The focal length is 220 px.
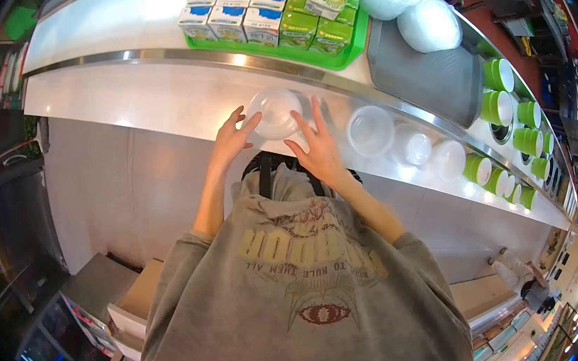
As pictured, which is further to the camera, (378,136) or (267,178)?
(378,136)

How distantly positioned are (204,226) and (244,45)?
38.2cm

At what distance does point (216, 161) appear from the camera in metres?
0.383

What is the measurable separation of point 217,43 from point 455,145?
0.756 metres

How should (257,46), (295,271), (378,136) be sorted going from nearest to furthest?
(295,271) < (257,46) < (378,136)

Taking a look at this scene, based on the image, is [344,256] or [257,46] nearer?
[344,256]

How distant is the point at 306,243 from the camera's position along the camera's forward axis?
1.107 ft

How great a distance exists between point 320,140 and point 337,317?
1.012 feet

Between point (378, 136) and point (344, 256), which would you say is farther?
point (378, 136)

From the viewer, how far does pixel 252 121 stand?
40.7 centimetres

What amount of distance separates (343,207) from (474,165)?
1.953 ft

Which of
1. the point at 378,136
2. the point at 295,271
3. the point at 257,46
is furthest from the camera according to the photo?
the point at 378,136

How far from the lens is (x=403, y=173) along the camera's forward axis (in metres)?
0.652

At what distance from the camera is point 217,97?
534 millimetres

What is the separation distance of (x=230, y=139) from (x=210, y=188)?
9.9cm

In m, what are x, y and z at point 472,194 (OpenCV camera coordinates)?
(0.823, 0.066, 0.702)

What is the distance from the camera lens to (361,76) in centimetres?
44.0

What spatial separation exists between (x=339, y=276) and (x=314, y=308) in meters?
0.054

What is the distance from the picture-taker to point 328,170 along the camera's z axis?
41.7cm

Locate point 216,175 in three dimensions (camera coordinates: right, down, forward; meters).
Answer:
(-0.133, -0.010, 0.379)

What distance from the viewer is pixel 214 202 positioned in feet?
1.267

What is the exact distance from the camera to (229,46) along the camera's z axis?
39.1cm

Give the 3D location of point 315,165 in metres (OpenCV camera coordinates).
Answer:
(0.051, -0.029, 0.420)
